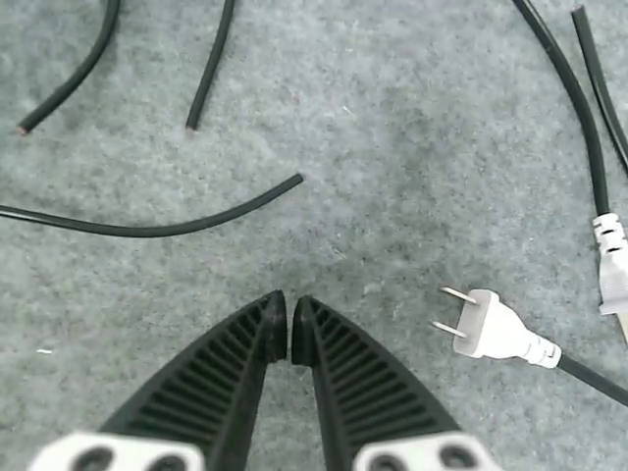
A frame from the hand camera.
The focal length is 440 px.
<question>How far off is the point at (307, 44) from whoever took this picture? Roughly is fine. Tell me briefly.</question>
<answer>6 inches from the camera.</answer>
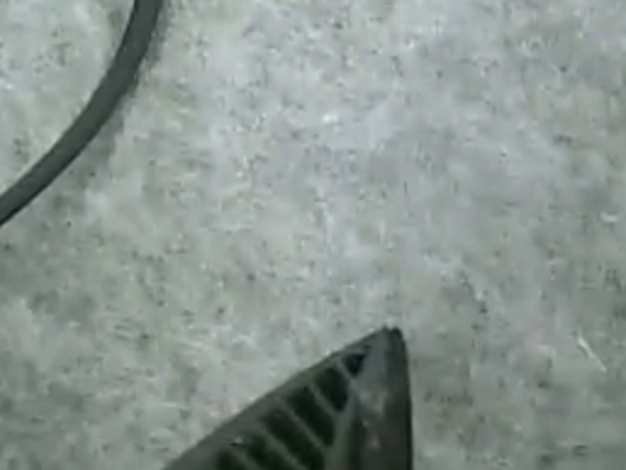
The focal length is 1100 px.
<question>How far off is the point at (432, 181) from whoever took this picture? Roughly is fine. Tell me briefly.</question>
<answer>7 inches from the camera.</answer>
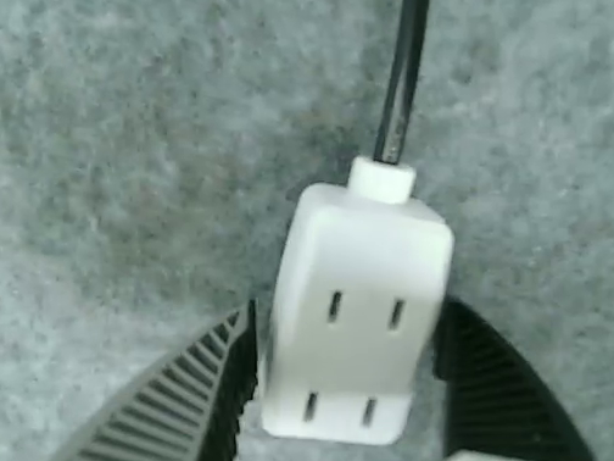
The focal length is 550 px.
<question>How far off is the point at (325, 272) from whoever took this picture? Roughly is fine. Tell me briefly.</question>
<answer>5 inches from the camera.</answer>
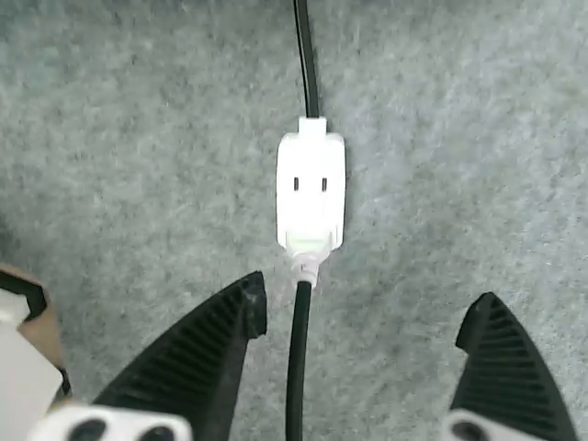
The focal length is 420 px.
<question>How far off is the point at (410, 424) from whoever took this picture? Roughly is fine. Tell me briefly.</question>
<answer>11 inches from the camera.</answer>
